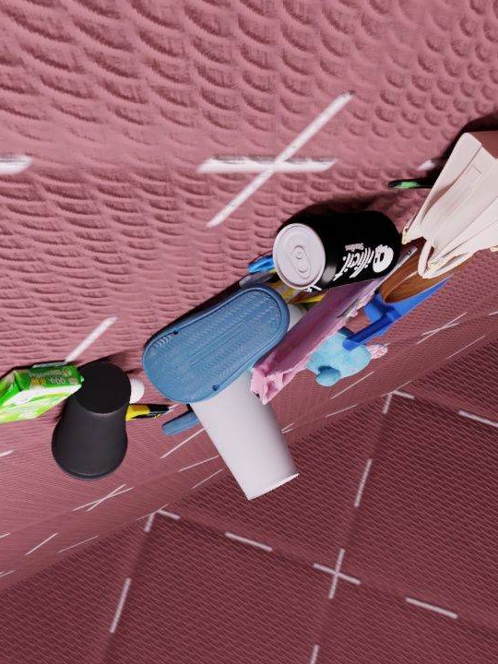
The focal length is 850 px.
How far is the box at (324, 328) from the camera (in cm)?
105.9
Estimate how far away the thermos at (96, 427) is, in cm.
111.2
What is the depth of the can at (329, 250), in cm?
94.4
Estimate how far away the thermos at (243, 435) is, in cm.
122.7
